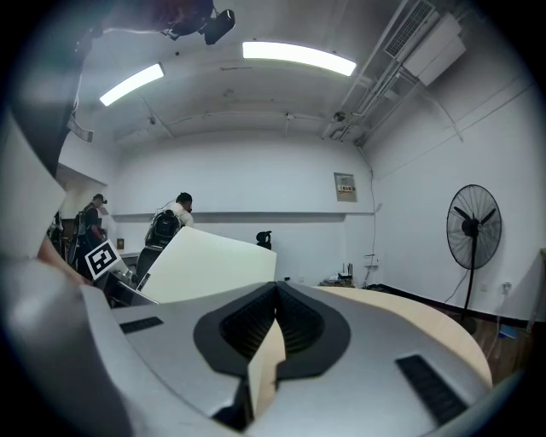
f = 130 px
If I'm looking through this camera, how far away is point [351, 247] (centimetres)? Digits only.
203.1
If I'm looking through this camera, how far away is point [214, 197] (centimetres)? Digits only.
188.6
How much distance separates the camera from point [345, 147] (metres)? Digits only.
2.235
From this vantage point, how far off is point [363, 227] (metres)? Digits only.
2.075
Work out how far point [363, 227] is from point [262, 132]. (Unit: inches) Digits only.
99.9
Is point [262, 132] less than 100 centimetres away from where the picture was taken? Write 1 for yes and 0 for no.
0
